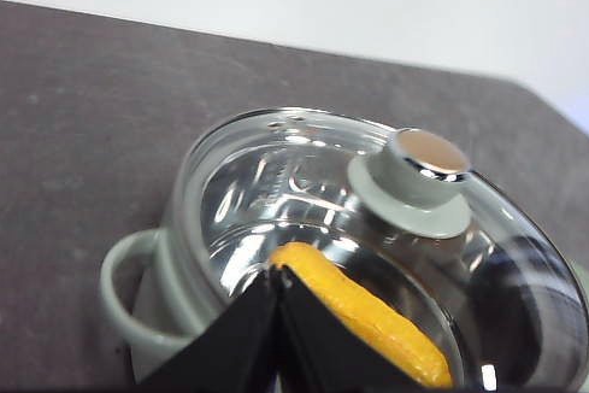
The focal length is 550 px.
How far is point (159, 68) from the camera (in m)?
0.67
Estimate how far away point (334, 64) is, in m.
0.85
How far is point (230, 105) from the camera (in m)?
0.65
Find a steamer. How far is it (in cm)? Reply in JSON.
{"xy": [165, 299], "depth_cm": 25.6}
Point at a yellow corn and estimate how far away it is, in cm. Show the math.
Position in the image: (370, 310)
Opposite edges: (279, 249), (452, 380)
Span in the image = √((452 − 279)² + (380 − 249)²) = 217 px
Physical span ≈ 12.3 cm
Distance = focal length × physical span ÷ span in the image = 550 × 12.3 ÷ 217 = 31.2 cm
